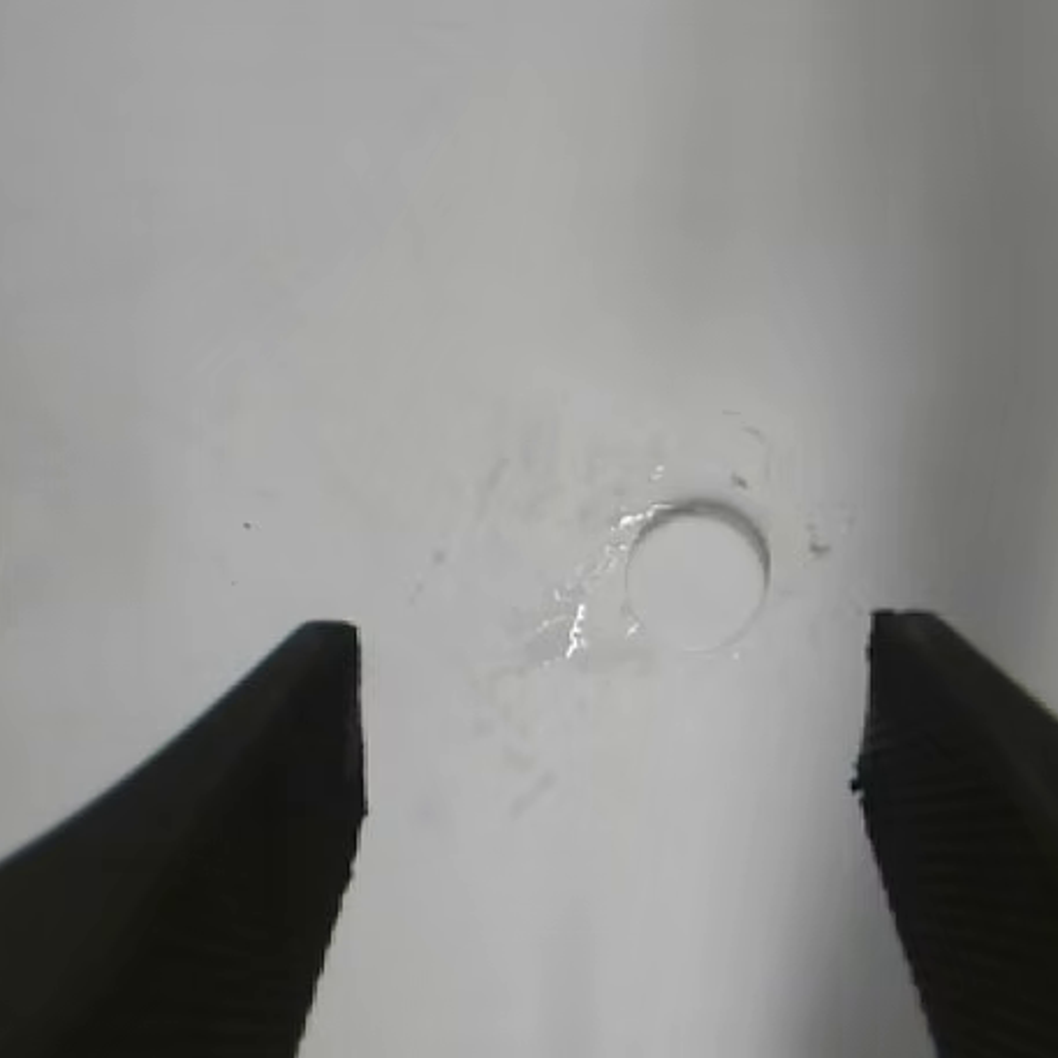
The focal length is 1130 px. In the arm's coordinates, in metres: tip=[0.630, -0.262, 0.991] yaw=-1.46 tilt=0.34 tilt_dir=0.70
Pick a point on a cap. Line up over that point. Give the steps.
Cap: at (700, 577)
Spot straight below the gripper: (739, 452)
Gap right in the image ≈ -0.011 m
Gap up in the image ≈ -0.035 m
Image right, in the arm's axes = (cos(yaw), sin(yaw)) = (cos(-1.46), sin(-1.46)) = (0.111, -0.994)
Image up, in the arm's axes = (-sin(yaw), cos(yaw)) = (0.994, 0.111)
Move = gap right · image right + gap up · image up = -0.011 · (0.111, -0.994) + (-0.035) · (0.994, 0.111) = (-0.036, 0.007) m
New position = tip + move = (0.630, -0.262) + (-0.036, 0.007) = (0.594, -0.255) m
Distance to move = √((-0.036)² + 0.007²) = 0.037 m
Lined up already (within 0.02 m)? 0.037 ≥ 0.02, so no
